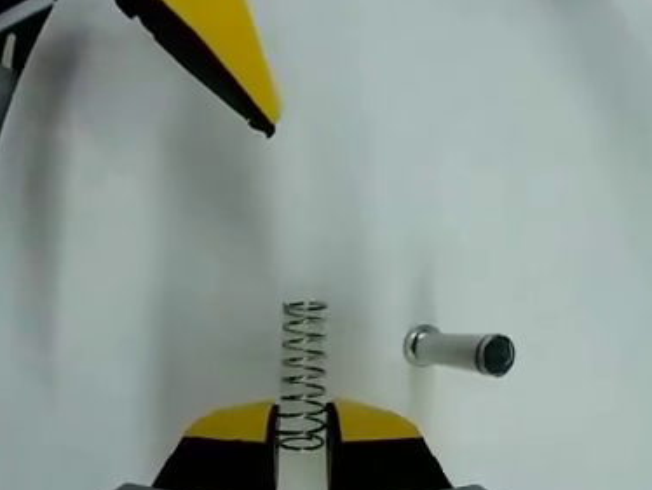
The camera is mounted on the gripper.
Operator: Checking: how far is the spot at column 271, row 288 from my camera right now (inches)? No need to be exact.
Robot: about 5 inches
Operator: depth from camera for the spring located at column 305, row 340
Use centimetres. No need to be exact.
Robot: about 14 centimetres
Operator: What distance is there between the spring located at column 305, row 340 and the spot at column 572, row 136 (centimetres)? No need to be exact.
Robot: about 19 centimetres
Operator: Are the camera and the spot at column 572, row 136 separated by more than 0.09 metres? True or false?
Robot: true
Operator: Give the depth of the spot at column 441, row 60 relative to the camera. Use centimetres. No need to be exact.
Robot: about 17 centimetres
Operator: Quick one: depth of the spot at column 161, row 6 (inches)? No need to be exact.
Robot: about 3 inches
